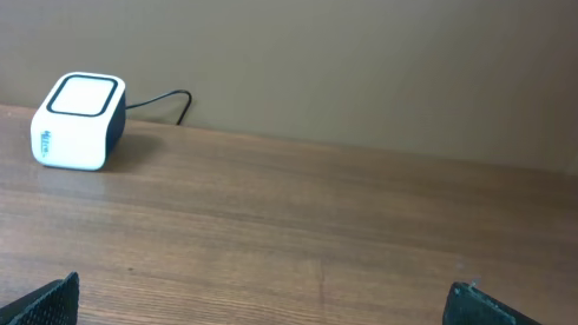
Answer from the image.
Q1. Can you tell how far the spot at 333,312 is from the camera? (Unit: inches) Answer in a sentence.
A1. From the lens, the spot at 333,312 is about 12.9 inches away.

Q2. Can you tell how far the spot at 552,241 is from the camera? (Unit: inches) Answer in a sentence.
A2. From the lens, the spot at 552,241 is about 19.0 inches away.

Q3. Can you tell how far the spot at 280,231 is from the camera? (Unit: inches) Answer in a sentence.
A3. From the lens, the spot at 280,231 is about 16.3 inches away.

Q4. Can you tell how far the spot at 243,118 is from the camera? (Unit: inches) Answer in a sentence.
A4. From the lens, the spot at 243,118 is about 24.6 inches away.

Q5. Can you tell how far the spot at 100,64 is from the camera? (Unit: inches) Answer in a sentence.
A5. From the lens, the spot at 100,64 is about 22.6 inches away.

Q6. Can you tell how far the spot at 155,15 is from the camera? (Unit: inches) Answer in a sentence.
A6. From the lens, the spot at 155,15 is about 21.5 inches away.

